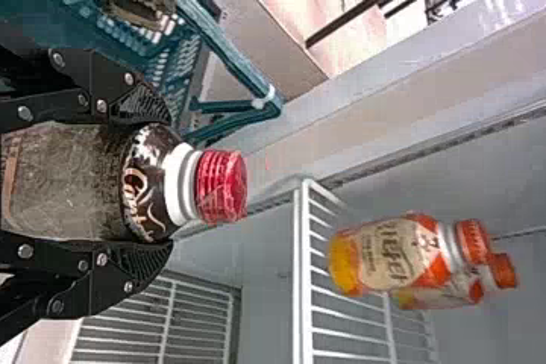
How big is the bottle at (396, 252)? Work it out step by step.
Actual size ≈ 12.8 cm
Edges: (330, 260), (488, 242)
Apparent size = √((488 - 330)² + (260 - 242)²) = 159 px
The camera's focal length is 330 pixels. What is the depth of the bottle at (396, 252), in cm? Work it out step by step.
Distance from the camera = focal length × actual size / apparent size = 330 × 12.8 / 159 = 26.6 cm
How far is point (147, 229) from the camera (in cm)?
14.4
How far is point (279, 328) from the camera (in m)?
0.697
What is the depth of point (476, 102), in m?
0.248
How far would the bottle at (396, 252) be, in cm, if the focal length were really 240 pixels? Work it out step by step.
Distance from the camera = focal length × actual size / apparent size = 240 × 12.8 / 159 = 19.3 cm
